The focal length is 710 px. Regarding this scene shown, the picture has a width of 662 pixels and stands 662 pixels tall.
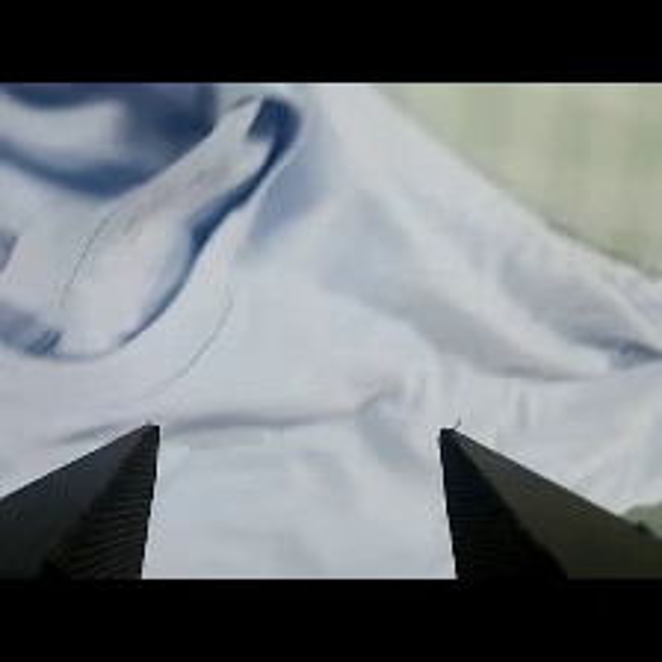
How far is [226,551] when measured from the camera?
1.148 ft

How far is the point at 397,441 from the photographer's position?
0.40 m

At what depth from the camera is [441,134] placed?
1.233ft

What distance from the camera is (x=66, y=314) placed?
0.28 m

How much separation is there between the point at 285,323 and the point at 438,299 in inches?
4.09

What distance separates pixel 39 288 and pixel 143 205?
53 mm

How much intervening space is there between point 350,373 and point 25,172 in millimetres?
186

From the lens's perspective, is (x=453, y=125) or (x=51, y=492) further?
(x=453, y=125)

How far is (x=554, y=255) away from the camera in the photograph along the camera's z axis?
453 mm

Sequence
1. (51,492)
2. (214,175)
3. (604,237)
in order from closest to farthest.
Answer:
(51,492) → (214,175) → (604,237)

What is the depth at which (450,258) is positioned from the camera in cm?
39.9

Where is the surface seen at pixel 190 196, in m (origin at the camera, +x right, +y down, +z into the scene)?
(-0.050, -0.062, 0.299)

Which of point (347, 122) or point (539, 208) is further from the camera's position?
point (539, 208)

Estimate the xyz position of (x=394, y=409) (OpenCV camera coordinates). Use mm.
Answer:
(48, 37, 397)

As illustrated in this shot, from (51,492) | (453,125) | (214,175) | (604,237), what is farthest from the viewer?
(604,237)

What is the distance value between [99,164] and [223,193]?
5.6 cm

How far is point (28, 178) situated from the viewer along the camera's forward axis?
259 millimetres

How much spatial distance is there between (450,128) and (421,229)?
0.06 meters

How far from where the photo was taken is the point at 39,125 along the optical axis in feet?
0.85

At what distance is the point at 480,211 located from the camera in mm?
405

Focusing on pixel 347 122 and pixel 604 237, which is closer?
pixel 347 122

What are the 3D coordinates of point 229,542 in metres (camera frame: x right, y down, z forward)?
(-0.039, 0.098, 0.349)
